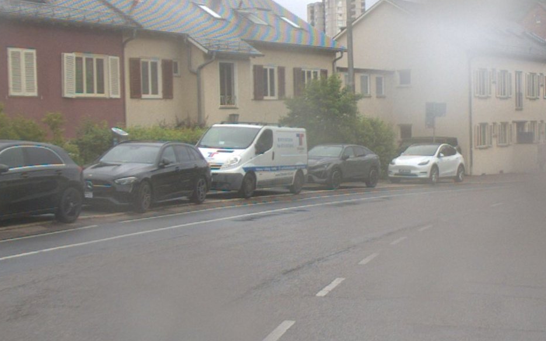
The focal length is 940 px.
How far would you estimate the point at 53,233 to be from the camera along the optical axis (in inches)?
663

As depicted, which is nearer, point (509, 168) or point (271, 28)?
point (271, 28)

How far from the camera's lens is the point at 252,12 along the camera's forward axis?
44959 mm

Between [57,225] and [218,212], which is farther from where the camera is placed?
[218,212]

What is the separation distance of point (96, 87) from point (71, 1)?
3.28m

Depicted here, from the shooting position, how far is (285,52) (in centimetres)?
4379

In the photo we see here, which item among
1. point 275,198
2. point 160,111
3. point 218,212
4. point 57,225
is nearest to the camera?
point 57,225

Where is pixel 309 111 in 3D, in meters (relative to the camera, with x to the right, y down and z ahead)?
(1.48, -2.25, 37.87)

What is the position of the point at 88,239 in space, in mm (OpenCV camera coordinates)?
(-3025, 1085, 15953)

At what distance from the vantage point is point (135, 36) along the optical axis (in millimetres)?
35425

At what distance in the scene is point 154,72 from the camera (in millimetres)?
37200

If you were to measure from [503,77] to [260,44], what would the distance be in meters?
18.1

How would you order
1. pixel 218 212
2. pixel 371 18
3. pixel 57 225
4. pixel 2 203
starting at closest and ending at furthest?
1. pixel 2 203
2. pixel 57 225
3. pixel 218 212
4. pixel 371 18

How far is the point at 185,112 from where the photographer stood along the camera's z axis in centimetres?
3806

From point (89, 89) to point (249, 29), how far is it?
34.1ft

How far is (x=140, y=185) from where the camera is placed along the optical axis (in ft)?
67.3

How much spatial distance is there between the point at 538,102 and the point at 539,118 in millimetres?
957

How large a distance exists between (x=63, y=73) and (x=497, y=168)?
28.1m

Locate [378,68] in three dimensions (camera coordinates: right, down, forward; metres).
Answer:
(5.86, -5.43, 52.42)

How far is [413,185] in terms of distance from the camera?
36429 millimetres

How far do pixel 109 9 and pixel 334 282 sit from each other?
26907 millimetres

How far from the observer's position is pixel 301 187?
94.5 feet

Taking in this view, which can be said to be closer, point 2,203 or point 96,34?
point 2,203
